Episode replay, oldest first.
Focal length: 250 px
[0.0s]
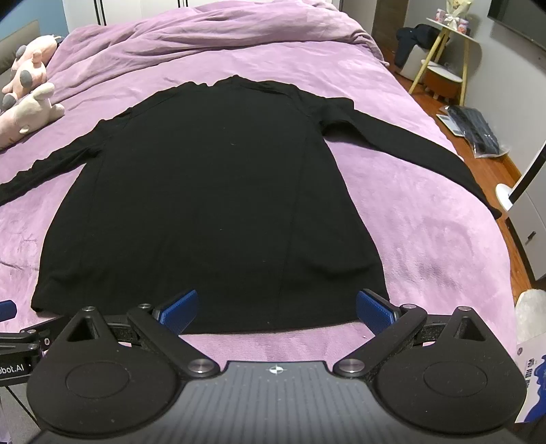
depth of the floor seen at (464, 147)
The photo places the floor seen at (464, 147) at a depth of 49.3 inches.
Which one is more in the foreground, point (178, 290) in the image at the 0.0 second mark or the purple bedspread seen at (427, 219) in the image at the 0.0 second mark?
Of point (178, 290) in the image at the 0.0 second mark and the purple bedspread seen at (427, 219) in the image at the 0.0 second mark, the camera is closer to point (178, 290) in the image at the 0.0 second mark.
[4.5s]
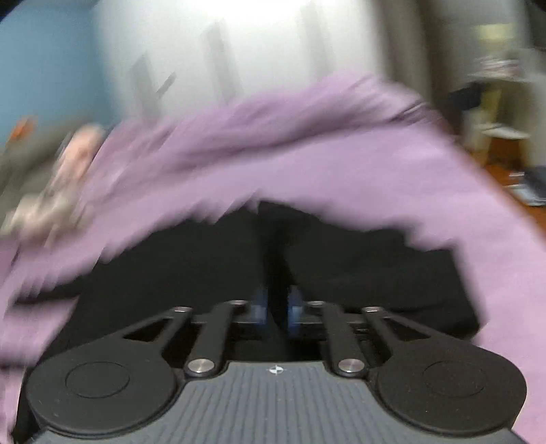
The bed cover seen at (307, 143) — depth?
The camera is separated from the bed cover seen at (307, 143) by 30.0 inches.
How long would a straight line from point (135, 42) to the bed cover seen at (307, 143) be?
Straight-line distance, point (135, 42) to the bed cover seen at (307, 143): 86.6 inches.
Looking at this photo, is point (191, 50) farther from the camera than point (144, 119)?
no
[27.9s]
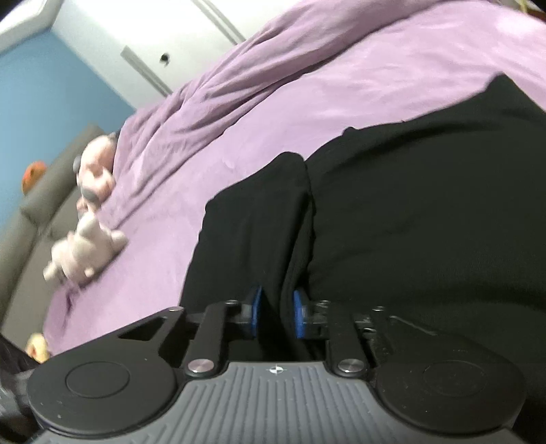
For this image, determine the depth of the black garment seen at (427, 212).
Looking through the camera, the black garment seen at (427, 212) is about 4.7 inches away.
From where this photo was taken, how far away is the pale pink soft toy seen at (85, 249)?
The distance from the camera to the pale pink soft toy seen at (85, 249) is 21.8 inches.
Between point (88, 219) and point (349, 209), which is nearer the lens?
Of point (349, 209) and point (88, 219), the camera is closer to point (349, 209).
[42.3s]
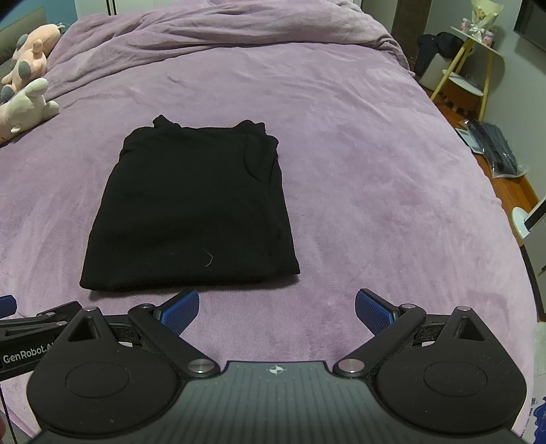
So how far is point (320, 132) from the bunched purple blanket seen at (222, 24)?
distance from point (320, 132) to the bunched purple blanket seen at (222, 24) is roughly 24.5 inches
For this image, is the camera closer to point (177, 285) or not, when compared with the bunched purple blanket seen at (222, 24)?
yes
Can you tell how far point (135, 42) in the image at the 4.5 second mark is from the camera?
Measured from the camera, point (135, 42) in the image at the 4.5 second mark is 63.1 inches away.
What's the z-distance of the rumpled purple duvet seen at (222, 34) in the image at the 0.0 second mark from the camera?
Seen from the camera, the rumpled purple duvet seen at (222, 34) in the image at the 0.0 second mark lies at a depth of 27.7 inches.
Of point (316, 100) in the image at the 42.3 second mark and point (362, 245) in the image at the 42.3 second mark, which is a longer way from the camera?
Of point (316, 100) in the image at the 42.3 second mark and point (362, 245) in the image at the 42.3 second mark, the one sitting further away is point (316, 100) in the image at the 42.3 second mark.
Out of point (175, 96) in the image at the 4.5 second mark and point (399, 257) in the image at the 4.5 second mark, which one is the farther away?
Depth comparison of point (175, 96) in the image at the 4.5 second mark and point (399, 257) in the image at the 4.5 second mark: the farther is point (175, 96) in the image at the 4.5 second mark.
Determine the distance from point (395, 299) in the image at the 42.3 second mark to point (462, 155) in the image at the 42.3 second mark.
The real-world distance between point (395, 299) in the image at the 42.3 second mark and point (462, 155) in the image at the 42.3 second mark is approximately 13.7 inches.
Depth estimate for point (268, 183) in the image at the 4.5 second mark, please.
Seen from the camera, point (268, 183) in the image at the 4.5 second mark lies at a depth of 22.2 inches.
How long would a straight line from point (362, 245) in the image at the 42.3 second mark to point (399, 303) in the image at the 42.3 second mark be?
distance from point (362, 245) in the image at the 42.3 second mark to point (399, 303) in the image at the 42.3 second mark is roughly 2.8 inches
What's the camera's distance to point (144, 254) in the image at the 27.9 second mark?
The z-distance from the camera to point (144, 254) in the image at the 27.9 second mark is 17.4 inches.
